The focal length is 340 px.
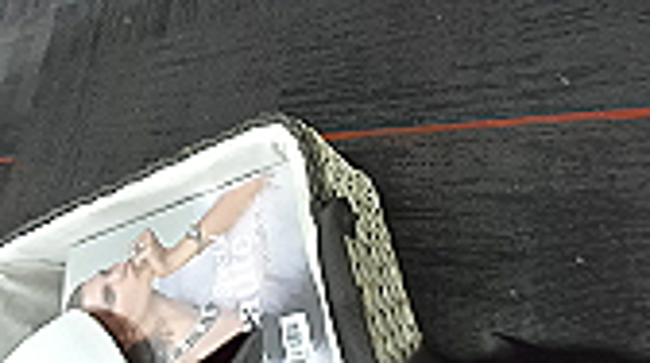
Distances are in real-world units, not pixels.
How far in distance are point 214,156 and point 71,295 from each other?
0.215 m

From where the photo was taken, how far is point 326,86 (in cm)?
43.4

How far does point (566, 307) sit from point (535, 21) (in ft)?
0.930

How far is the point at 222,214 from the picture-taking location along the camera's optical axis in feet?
0.910

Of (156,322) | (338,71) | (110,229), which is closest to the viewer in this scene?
(156,322)

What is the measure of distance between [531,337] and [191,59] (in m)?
0.576

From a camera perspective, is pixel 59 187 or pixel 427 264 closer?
pixel 427 264

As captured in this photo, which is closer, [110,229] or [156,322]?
[156,322]

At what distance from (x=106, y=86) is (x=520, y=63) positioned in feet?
2.177

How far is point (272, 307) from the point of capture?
9.34 inches

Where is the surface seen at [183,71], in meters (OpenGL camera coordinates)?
(-0.215, 0.185, -0.549)

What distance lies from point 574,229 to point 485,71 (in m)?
0.179

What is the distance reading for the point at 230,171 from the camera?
0.272 m

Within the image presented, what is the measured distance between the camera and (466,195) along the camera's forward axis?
335 millimetres

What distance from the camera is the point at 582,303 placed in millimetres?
278

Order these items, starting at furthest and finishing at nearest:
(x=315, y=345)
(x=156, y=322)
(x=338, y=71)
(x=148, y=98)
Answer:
(x=148, y=98) > (x=338, y=71) > (x=156, y=322) > (x=315, y=345)

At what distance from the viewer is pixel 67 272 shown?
33.6cm

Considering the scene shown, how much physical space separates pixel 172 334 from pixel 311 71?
344mm

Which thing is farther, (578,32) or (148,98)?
(148,98)

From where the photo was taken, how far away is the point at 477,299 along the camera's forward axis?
30.9 cm

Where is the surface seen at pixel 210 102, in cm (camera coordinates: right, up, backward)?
(-15.8, 12.4, -51.0)

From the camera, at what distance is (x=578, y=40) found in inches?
12.99

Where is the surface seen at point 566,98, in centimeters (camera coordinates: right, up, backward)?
(24.0, 8.3, -32.1)
